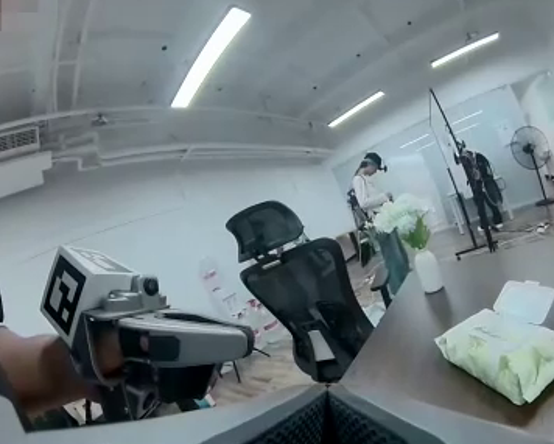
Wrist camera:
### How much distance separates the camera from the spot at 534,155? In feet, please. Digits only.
9.1

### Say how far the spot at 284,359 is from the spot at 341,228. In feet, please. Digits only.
12.5

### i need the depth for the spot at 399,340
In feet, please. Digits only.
1.3

